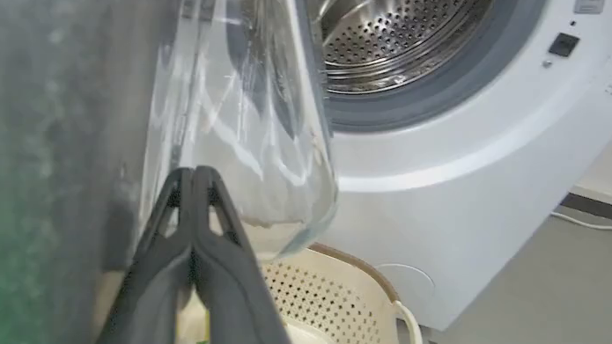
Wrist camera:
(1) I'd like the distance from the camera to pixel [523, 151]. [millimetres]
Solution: 549 mm
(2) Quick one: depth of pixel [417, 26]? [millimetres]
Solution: 522 mm
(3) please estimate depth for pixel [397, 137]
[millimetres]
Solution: 567 mm
